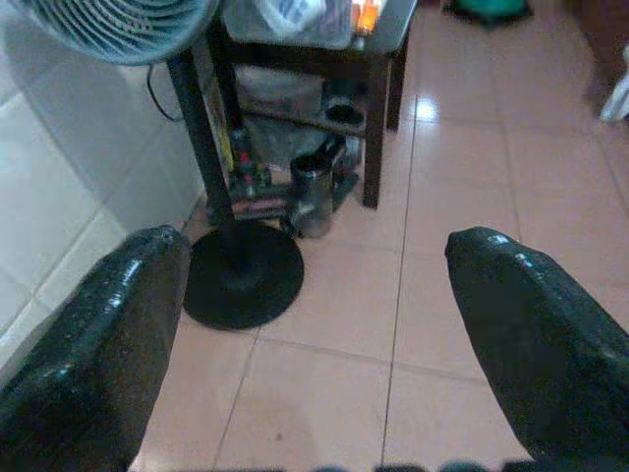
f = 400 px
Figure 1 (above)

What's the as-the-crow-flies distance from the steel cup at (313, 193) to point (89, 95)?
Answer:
45.9 cm.
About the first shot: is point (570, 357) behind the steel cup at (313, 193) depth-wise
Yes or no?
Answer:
No.
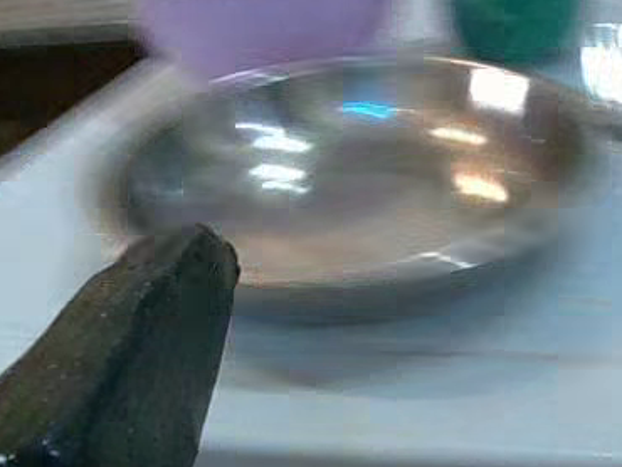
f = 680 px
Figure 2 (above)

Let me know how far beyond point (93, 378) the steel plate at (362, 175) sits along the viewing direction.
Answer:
18.9 cm.
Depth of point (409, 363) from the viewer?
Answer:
16.9 cm.
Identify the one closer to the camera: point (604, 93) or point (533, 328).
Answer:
Point (533, 328).
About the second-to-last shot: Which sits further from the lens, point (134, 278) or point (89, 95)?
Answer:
Point (89, 95).
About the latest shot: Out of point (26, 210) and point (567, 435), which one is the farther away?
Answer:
Point (26, 210).
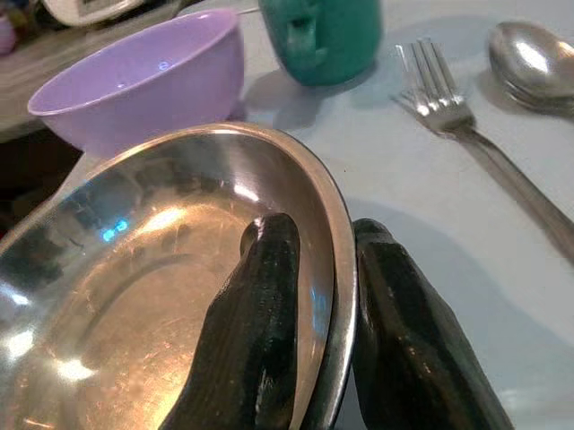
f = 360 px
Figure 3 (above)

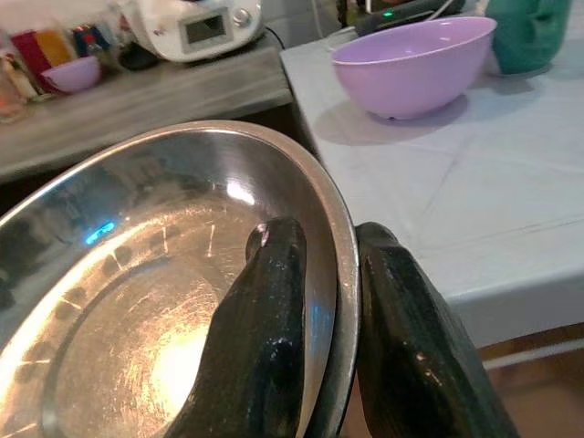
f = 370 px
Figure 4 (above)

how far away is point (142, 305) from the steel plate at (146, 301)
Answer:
0.2 cm.
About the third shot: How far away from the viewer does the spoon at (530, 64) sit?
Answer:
16.8 cm.
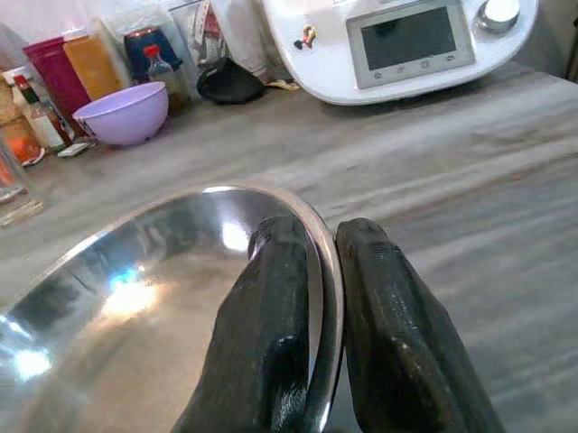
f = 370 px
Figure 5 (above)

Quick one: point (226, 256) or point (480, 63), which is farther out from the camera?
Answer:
Point (480, 63).
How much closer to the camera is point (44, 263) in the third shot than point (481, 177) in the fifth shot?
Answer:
7.8 cm.
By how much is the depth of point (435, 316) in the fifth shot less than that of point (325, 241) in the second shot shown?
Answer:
16.0 cm.
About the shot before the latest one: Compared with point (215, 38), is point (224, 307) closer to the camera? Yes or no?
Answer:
Yes.
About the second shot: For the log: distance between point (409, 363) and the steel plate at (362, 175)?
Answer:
10.1 cm.
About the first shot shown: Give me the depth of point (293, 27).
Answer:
70.3 cm.
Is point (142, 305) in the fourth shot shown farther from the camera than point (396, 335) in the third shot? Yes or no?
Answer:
Yes.
